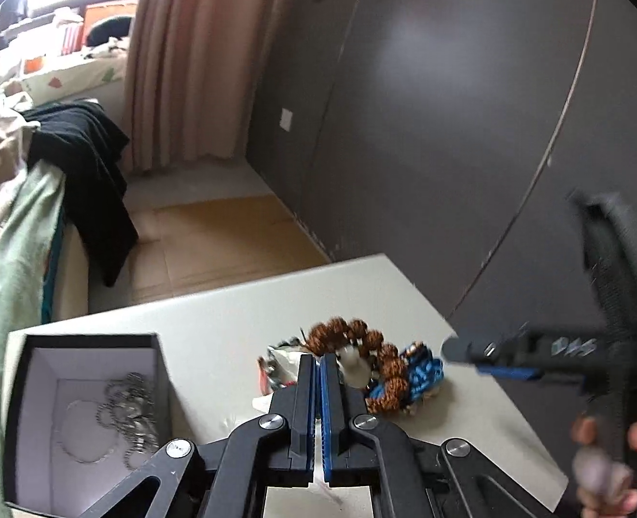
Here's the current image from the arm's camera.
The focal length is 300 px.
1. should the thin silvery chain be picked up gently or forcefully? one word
gently
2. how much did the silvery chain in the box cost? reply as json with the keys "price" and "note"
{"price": null, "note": "can't tell the price from a photo"}
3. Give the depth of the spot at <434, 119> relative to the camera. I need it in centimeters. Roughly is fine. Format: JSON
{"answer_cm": 63}
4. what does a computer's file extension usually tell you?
the type of file
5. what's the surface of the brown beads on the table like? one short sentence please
they look rough and bumpy, with a wrinkled texture.
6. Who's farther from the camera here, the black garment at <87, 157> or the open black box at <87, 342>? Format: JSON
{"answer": "black garment"}
